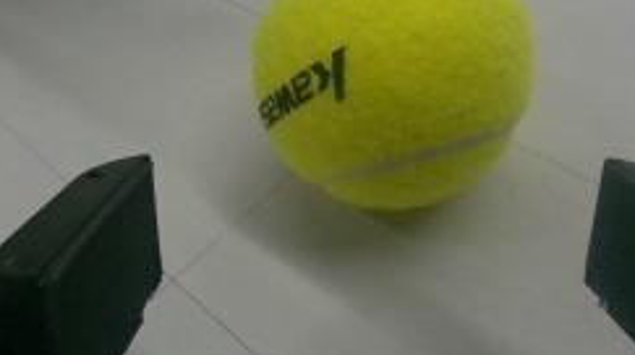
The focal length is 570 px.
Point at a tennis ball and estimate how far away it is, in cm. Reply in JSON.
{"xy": [393, 48], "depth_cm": 10.8}
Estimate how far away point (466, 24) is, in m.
0.11
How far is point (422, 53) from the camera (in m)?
0.11
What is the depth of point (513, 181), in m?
0.16
